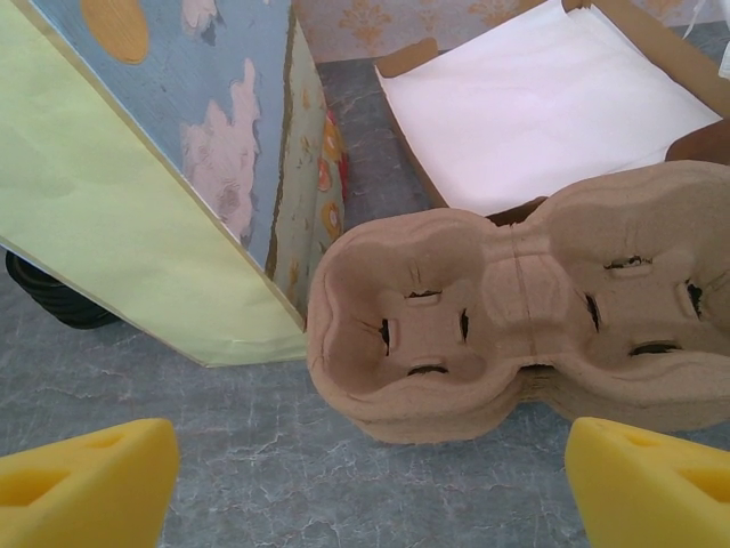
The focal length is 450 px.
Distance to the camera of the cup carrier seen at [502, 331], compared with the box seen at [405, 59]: closer.
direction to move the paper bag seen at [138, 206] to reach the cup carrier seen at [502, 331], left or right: right
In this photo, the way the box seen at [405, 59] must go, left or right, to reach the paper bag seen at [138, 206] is left.
